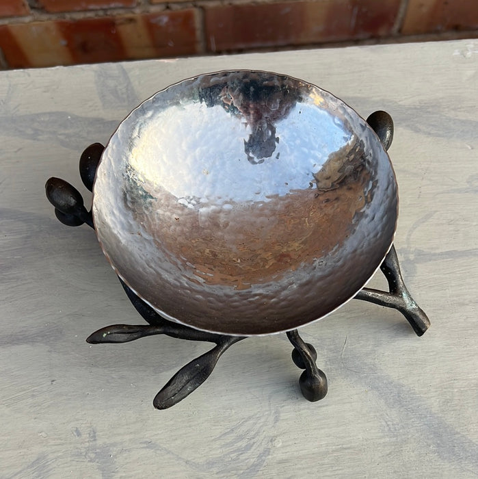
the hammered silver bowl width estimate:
17.3 cm.
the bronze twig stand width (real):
21.2 cm.
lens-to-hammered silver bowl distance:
49.8 cm.
